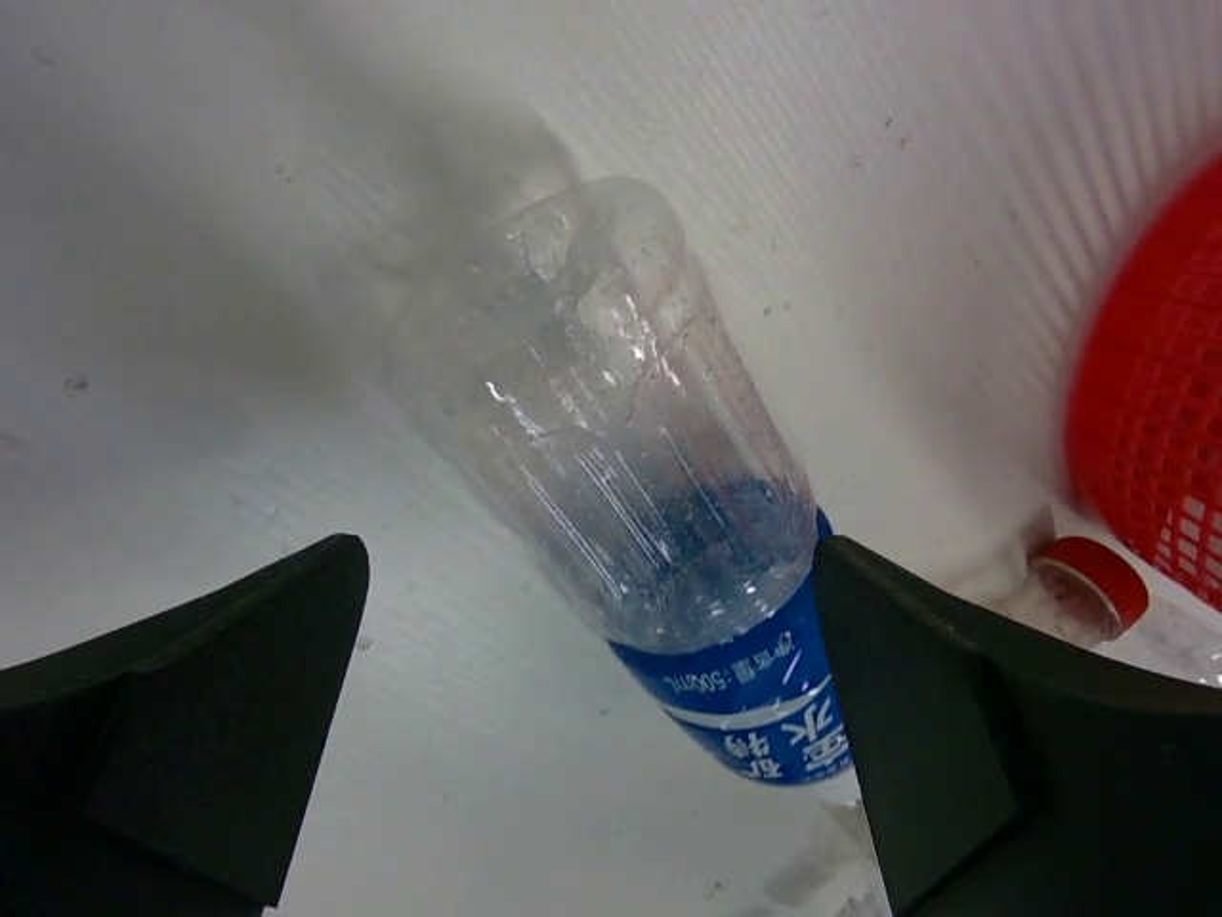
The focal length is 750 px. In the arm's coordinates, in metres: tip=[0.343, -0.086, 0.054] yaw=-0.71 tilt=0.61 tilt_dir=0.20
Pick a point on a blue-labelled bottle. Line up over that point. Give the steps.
Blue-labelled bottle: at (566, 362)
Going straight down, the gripper lands at: (513, 457)
Gap right in the image ≈ 0.015 m
Gap up in the image ≈ 0.024 m
Image right, in the arm's axes = (cos(yaw), sin(yaw)) = (cos(-0.71), sin(-0.71)) = (0.758, -0.652)
Image up, in the arm's axes = (-sin(yaw), cos(yaw)) = (0.652, 0.758)
Move = gap right × image right + gap up × image up = 0.015 × (0.758, -0.652) + 0.024 × (0.652, 0.758) = (0.027, 0.008) m
Goal = tip + move = (0.343, -0.086) + (0.027, 0.008) = (0.370, -0.078) m
Distance to move = √(0.027² + 0.008²) = 0.028 m
Already lined up (within 0.02 m)? 0.028 ≥ 0.02, so no
